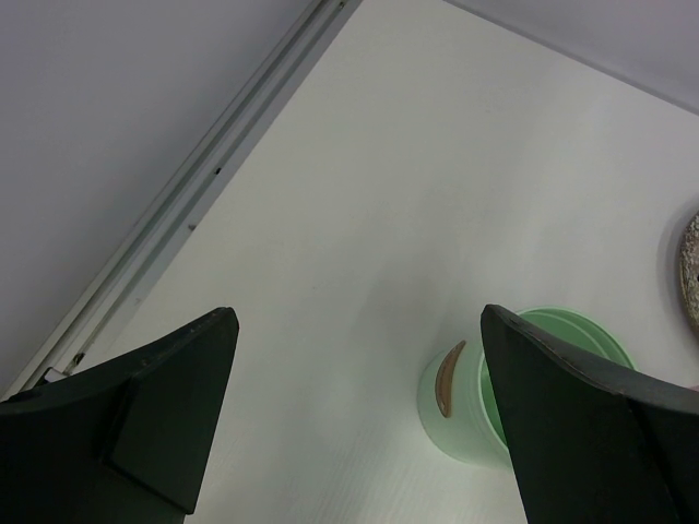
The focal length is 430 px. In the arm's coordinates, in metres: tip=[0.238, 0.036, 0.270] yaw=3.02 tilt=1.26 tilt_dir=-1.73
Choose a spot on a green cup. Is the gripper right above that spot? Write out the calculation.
Green cup: at (457, 406)
Spot straight below the gripper: (328, 391)
Offset right in the picture ≈ 0.082 m
Offset up in the picture ≈ -0.020 m
Picture right, in the arm's axes = (cos(yaw), sin(yaw)) = (cos(3.02), sin(3.02)) = (-0.993, 0.121)
Picture up, in the arm's axes = (-sin(yaw), cos(yaw)) = (-0.121, -0.993)
Move = offset right × picture right + offset up × picture up = 0.082 × (-0.993, 0.121) + (-0.020) × (-0.121, -0.993) = (-0.079, 0.030) m
Goal = tip + move = (0.238, 0.036) + (-0.079, 0.030) = (0.159, 0.066) m
Distance to move = √((-0.079)² + 0.030²) = 0.085 m
Lined up (within 0.02 m)? 0.085 ≥ 0.02, so no
